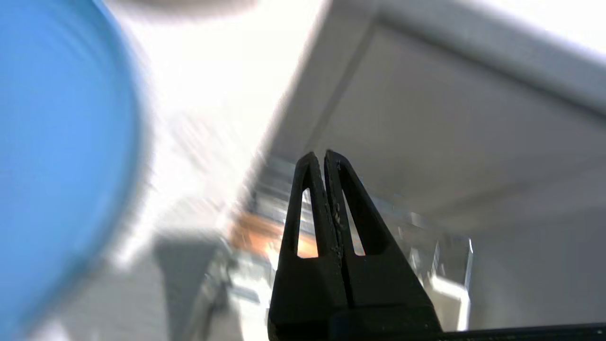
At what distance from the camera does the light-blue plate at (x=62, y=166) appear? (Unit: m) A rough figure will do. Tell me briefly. 0.15 m from the camera.
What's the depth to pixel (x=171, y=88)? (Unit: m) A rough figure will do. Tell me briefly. Pixel (x=171, y=88) sits about 0.18 m away.
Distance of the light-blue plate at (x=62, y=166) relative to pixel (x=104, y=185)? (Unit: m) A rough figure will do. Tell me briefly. approx 0.03 m
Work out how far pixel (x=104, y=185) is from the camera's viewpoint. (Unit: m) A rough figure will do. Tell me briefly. Approximately 0.14 m.
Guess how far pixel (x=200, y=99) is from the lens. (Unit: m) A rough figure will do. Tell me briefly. It's 0.18 m away.
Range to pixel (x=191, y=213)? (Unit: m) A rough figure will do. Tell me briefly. Somewhere near 0.16 m.
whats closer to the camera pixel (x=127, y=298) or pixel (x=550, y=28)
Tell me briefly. Pretty sure it's pixel (x=127, y=298).
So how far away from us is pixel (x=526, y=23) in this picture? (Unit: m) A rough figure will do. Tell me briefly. It's roughly 0.24 m from the lens.
